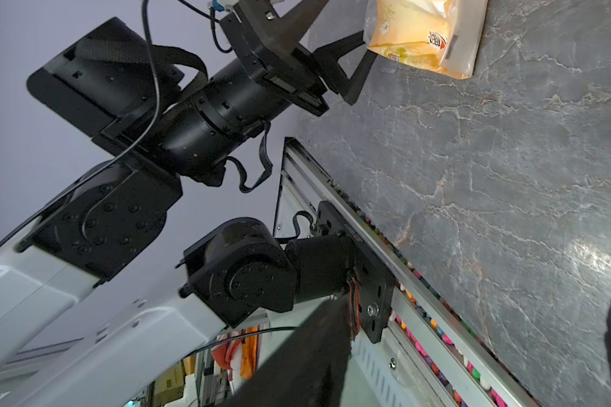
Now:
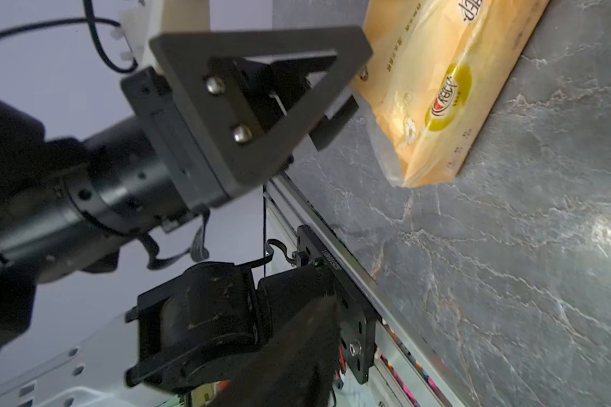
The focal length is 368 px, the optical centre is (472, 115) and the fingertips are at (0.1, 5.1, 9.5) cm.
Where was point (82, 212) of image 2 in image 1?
[207, 120]
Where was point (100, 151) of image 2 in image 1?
[215, 83]
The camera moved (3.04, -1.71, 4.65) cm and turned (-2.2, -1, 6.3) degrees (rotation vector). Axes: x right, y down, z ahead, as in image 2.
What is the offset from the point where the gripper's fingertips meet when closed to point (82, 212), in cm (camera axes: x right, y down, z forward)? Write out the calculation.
Same point in image 1: (207, 120)
Lens distortion: small
With the camera's turn undone = (207, 120) rotated by (2.2, 1, -6.3) degrees = (218, 134)
Disparity in x = 218 - 82 = 136 px
Pixels from centre = 218 - 472 = -254 px
Depth = (focal length * move right - pixels from centre * move ahead) / disparity = (368 * 3.04 - (-254) * 4.65) / 136 = (1118.72 - (-1181.1)) / 136 = 2299.82 / 136 = 16.9 cm
Right of the camera ≈ -18.0 cm
Down from the camera ≈ 4.2 cm
From the fingertips = (right, down, depth) - fingertips = (-18.0, 4.2, 16.9) - (0.1, 5.1, 9.5) = (-18.1, -0.9, 7.4) cm
If I closed now, would that point be between the fingertips? no
